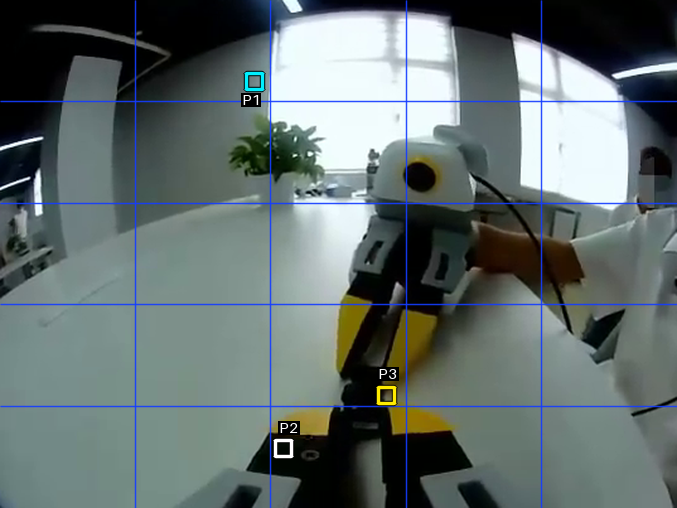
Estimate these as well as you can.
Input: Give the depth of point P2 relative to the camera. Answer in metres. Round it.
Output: 0.07 m from the camera.
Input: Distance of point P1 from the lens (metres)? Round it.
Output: 2.14 m.
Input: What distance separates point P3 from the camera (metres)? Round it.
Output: Looks like 0.13 m.
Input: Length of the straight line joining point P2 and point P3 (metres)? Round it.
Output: Best guess: 0.08 m.
